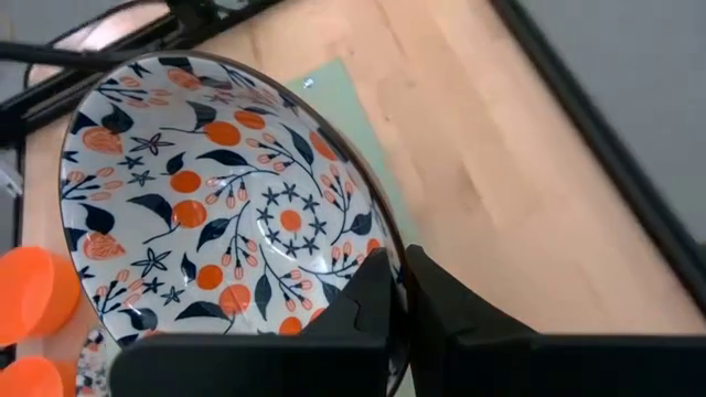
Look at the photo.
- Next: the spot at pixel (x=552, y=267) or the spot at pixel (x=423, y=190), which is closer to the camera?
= spot at pixel (x=552, y=267)
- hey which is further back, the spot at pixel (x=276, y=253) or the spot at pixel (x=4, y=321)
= spot at pixel (x=4, y=321)
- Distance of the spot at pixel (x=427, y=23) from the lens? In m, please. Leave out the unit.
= 0.423
